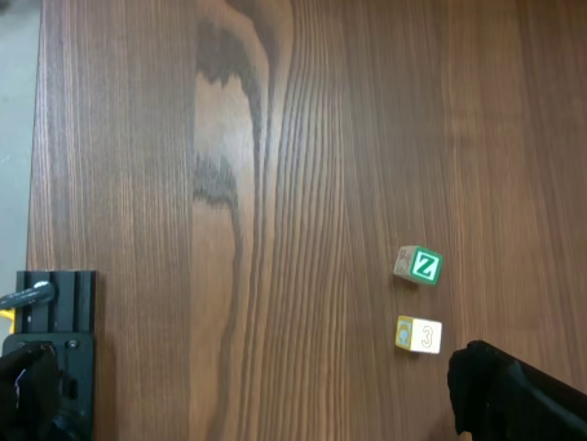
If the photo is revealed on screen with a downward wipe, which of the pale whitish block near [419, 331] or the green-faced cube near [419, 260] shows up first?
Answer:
the green-faced cube
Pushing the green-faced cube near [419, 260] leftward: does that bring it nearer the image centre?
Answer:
yes
